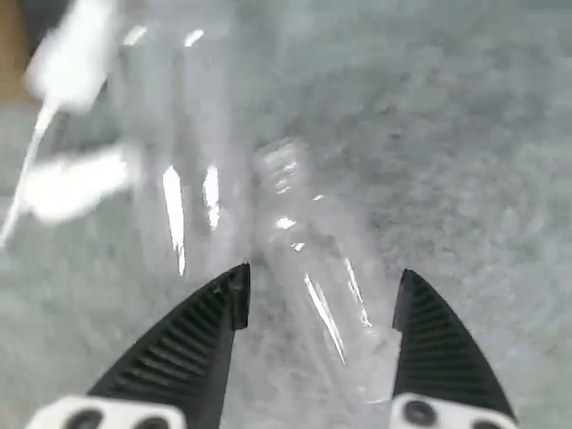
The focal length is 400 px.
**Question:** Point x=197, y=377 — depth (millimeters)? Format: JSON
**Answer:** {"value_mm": 88}

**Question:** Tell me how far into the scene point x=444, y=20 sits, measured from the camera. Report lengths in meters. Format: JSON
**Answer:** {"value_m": 0.152}

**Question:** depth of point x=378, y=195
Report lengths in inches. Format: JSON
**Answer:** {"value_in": 6.8}

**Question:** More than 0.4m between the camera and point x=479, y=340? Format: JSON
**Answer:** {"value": false}

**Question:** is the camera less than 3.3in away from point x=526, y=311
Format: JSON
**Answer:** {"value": false}

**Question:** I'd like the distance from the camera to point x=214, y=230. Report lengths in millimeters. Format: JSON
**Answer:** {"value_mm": 175}

